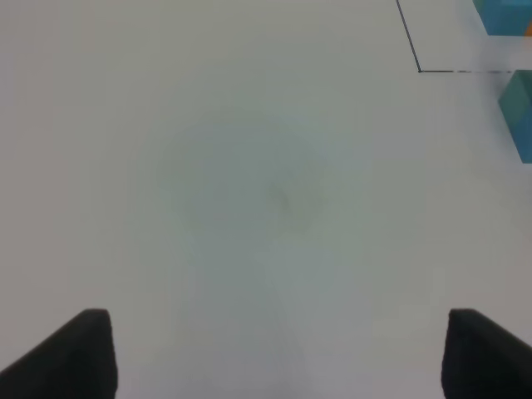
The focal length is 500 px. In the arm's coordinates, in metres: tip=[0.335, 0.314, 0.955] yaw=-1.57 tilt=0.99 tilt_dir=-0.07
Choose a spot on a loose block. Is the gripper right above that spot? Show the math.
Loose block: at (519, 113)
Where the gripper would land: below the picture
Gap right in the picture ≈ 0.254 m
Gap up in the picture ≈ 0.286 m
Picture right, in the arm's axes = (cos(yaw), sin(yaw)) = (cos(-1.57), sin(-1.57)) = (0.001, -1.000)
Picture up, in the arm's axes = (-sin(yaw), cos(yaw)) = (1.000, 0.001)
Move = gap right * picture right + gap up * picture up = 0.254 * (0.001, -1.000) + 0.286 * (1.000, 0.001) = (0.286, -0.254) m
New position = tip + move = (0.335, 0.314) + (0.286, -0.254) = (0.621, 0.060) m
Distance to move = sqrt(0.286^2 + (-0.254)^2) = 0.383 m
Lined up (within 0.02 m)? 0.383 >= 0.02, so no
